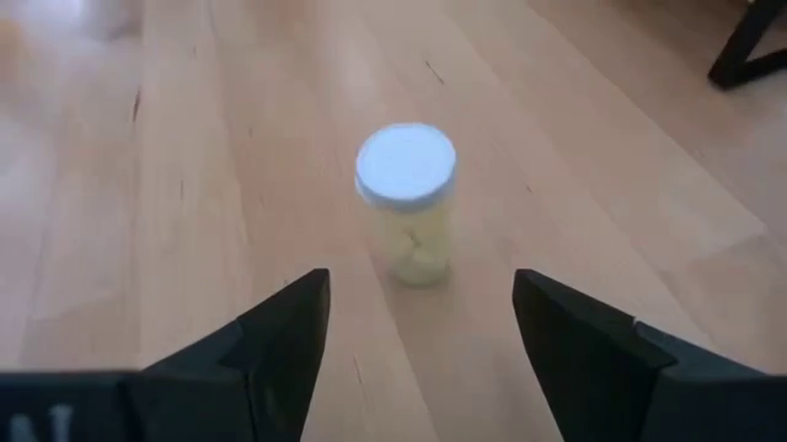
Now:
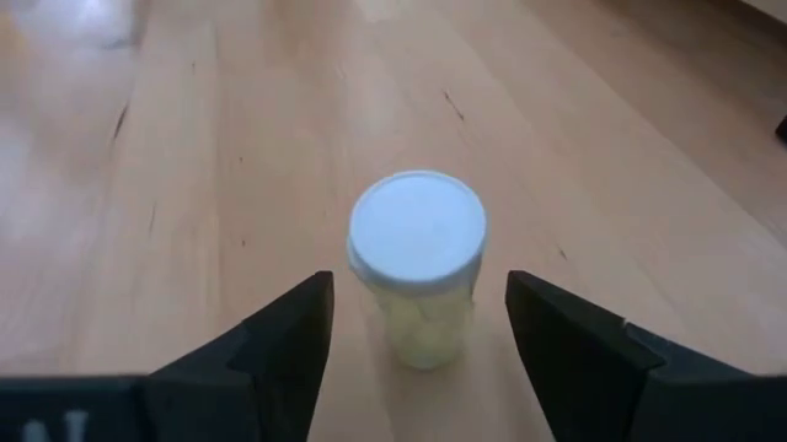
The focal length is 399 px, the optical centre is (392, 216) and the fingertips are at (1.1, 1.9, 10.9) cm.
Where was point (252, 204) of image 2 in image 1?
[266, 168]
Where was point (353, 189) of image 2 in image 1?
[352, 148]
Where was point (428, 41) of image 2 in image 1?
[409, 12]
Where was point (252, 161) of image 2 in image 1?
[261, 130]
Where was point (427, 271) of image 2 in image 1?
[412, 192]
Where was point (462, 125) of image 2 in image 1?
[442, 88]
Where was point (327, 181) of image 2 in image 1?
[329, 142]
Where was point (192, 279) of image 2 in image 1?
[224, 235]
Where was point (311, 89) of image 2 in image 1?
[307, 64]
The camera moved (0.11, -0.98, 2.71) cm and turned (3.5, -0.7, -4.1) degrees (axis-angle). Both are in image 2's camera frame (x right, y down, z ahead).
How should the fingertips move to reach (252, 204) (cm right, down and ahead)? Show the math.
In image 1: (266, 168)
Lens distortion: small
With the camera's turn undone = (266, 168) rotated by (-3.5, 0.7, 4.1) degrees = (275, 184)
Disparity in x = 275 − 252 = 23 px
Pixels from centre = 275 − 392 = -117 px
Depth = (focal length × move right − pixels from centre × move ahead) / disparity = (399 × 0.11 − (-117) × 2.71) / 23 = (43.89 − (-317.07)) / 23 = 360.96 / 23 = 15.7 cm
Right of the camera = (x − centre x) × depth / focal length = (252 − 392) × 15.7 / 399 = -5.5 cm
Down from the camera = (y − centre y) × depth / focal length = (204 − 216) × 15.7 / 399 = -0.5 cm
Offset = (right, down, depth) − fingertips = (-5.5, -0.5, 15.7) − (1.1, 1.9, 10.9) = (-6.6, -2.4, 4.8) cm
Between the fingers? no
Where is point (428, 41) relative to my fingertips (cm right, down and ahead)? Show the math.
In image 1: (409, 12)
Lens distortion: small
With the camera's turn undone = (409, 12) rotated by (-3.5, 0.7, 4.1) degrees = (427, 44)
Disparity in y = 44 − 41 = 3 px, too small to triangulate
Estimated depth ≈ 22.4 cm
Right of the camera = (x − centre x) × depth / focal length = (428 − 392) × 22.4 / 399 = 2.0 cm
Down from the camera = (y − centre y) × depth / focal length = (41 − 216) × 22.4 / 399 = -9.8 cm
Offset = (right, down, depth) − fingertips = (2.0, -9.8, 22.4) − (1.1, 1.9, 10.9) = (0.9, -11.7, 11.5) cm
Between the fingers? no
